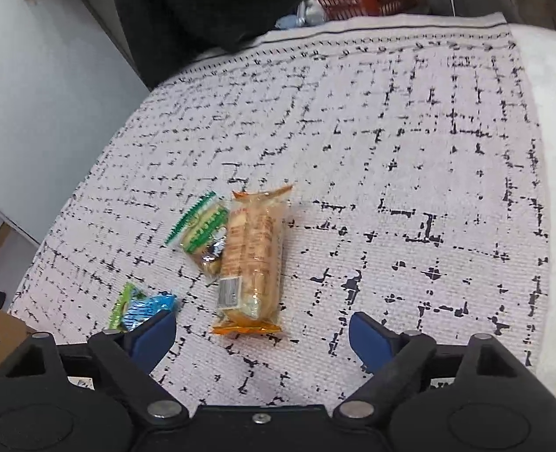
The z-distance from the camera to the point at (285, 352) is 17.9 centimeters.
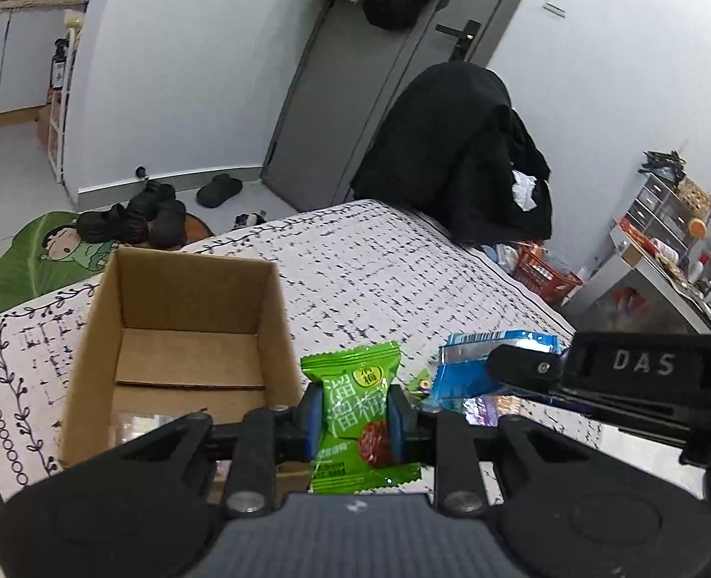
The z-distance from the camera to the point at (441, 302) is 55.7 centimeters.
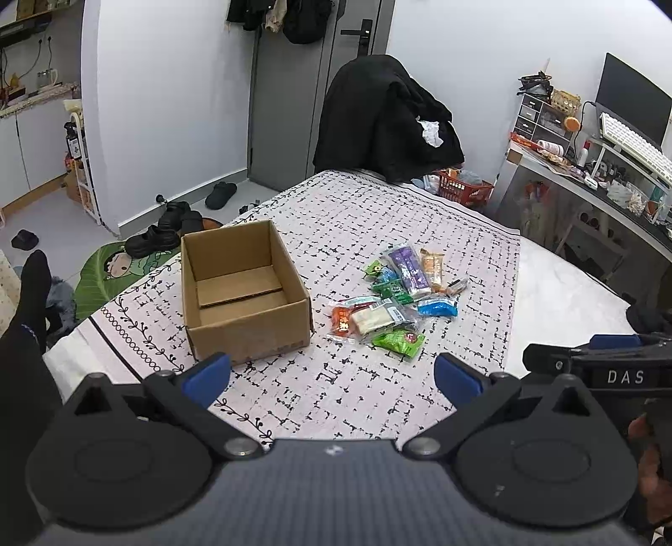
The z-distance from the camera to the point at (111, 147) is 100.9 centimeters.
